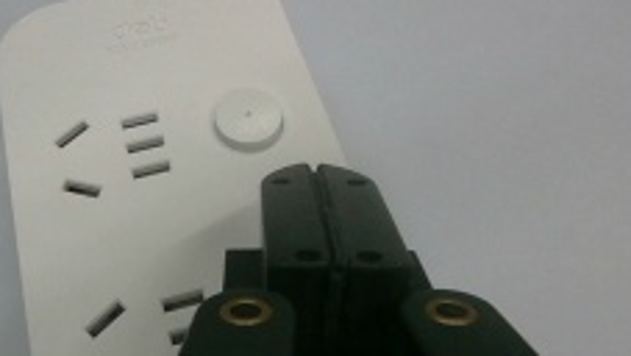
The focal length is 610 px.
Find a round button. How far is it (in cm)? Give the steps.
Location: (246, 120)
Endpoints: (212, 120), (282, 120)
Size in pixels = 282 - 212 = 70 px
Real size ≈ 1.5 cm
Depth = focal length · real size / size in pixels = 610 · 1.5 / 70 = 13.1 cm
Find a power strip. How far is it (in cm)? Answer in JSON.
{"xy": [157, 123], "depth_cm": 13.2}
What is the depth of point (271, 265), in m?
0.083
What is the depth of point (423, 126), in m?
0.170
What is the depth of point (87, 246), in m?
0.121
